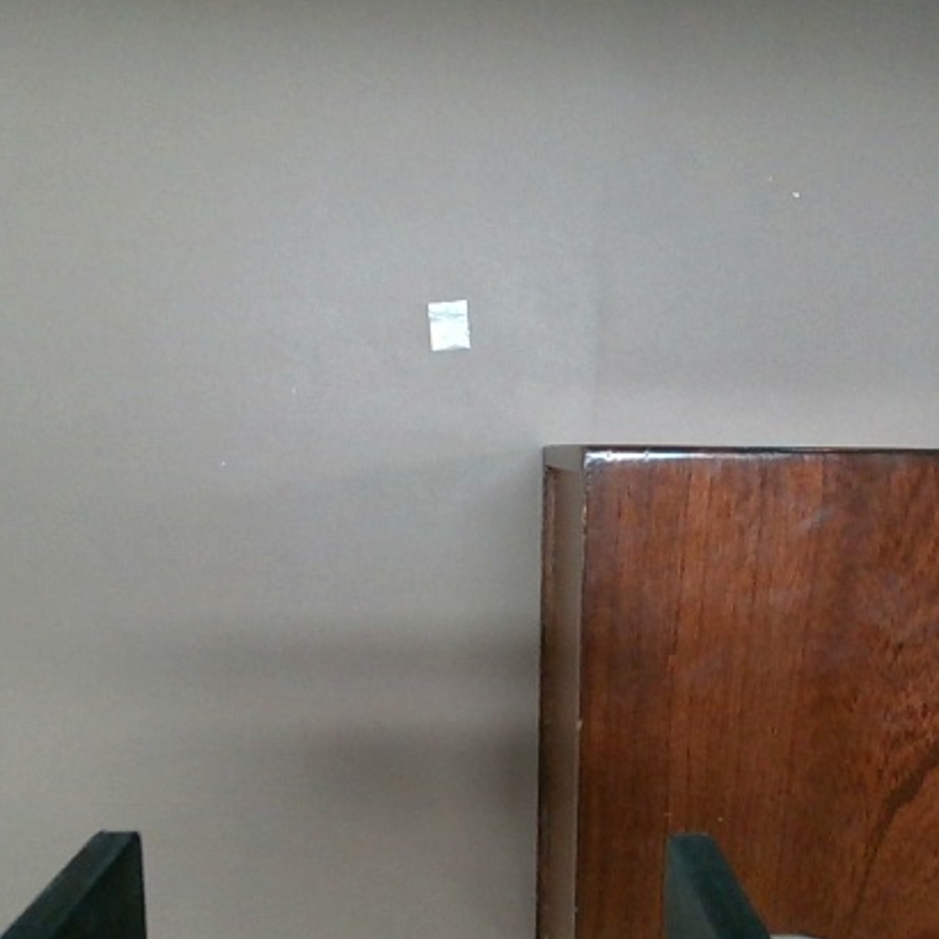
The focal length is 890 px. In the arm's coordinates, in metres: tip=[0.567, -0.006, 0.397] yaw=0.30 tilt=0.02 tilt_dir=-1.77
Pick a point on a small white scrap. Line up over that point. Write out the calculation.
Small white scrap: pixel (447, 314)
Where the gripper would land: (455, 558)
Error right in the image ≈ -0.001 m
Error up in the image ≈ 0.152 m
Image right, in the arm's axes = (cos(yaw), sin(yaw)) = (cos(0.30), sin(0.30)) = (0.955, 0.296)
Image up, in the arm's axes = (-sin(yaw), cos(yaw)) = (-0.296, 0.955)
Move = error right · image right + error up · image up = -0.001 · (0.955, 0.296) + 0.152 · (-0.296, 0.955) = (-0.046, 0.145) m
New position = tip + move = (0.567, -0.006) + (-0.046, 0.145) = (0.521, 0.139) m
Length of the move = √((-0.046)² + 0.145²) = 0.152 m
Lined up to begin with (within 0.02 m)? 0.152 ≥ 0.02, so no
